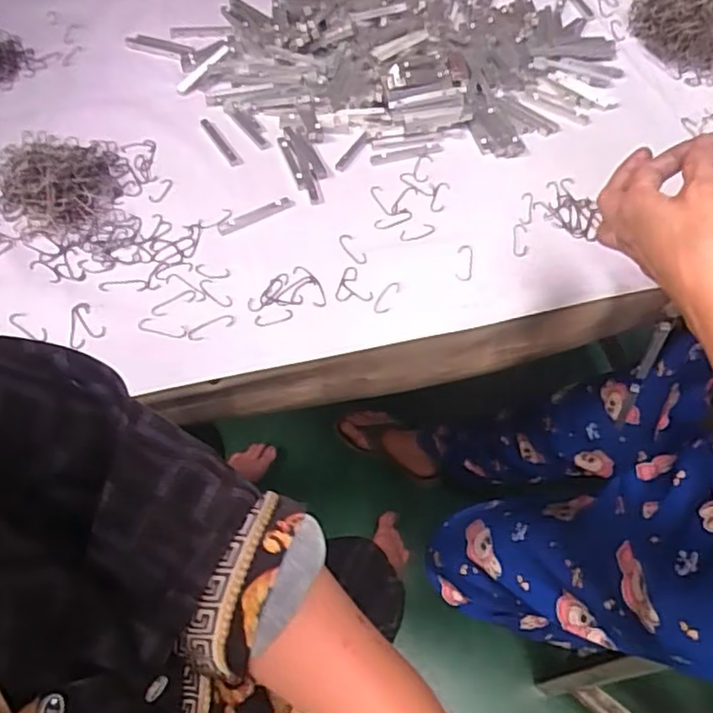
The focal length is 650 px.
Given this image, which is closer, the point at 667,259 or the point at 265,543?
the point at 265,543

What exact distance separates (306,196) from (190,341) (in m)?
0.199

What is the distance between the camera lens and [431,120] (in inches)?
27.05

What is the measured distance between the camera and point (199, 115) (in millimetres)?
720

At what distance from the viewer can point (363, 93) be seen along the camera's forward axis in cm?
70.4

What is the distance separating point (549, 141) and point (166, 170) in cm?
41.4

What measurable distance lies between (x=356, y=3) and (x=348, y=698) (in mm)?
779

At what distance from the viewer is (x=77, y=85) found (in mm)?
758

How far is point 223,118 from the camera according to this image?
71.6 centimetres

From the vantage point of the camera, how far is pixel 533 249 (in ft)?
2.033

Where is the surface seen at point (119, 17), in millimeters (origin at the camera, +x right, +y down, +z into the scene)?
(-304, -435, 826)

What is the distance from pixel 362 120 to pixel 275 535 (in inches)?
20.55

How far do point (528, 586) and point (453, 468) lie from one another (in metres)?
0.515

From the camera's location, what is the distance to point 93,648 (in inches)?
11.48

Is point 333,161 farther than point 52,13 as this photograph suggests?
No

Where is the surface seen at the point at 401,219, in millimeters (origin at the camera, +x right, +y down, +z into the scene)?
(45, -136, 639)

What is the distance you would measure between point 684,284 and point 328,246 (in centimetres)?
33.3

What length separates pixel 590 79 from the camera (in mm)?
756

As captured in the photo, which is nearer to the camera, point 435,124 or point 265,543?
point 265,543

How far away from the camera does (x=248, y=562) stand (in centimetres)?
30.3

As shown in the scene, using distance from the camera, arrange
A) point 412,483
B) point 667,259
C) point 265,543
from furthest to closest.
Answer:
1. point 412,483
2. point 667,259
3. point 265,543

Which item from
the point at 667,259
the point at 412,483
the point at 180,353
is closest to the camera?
the point at 667,259

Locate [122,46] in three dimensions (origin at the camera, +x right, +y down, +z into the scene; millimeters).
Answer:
(-283, -374, 780)
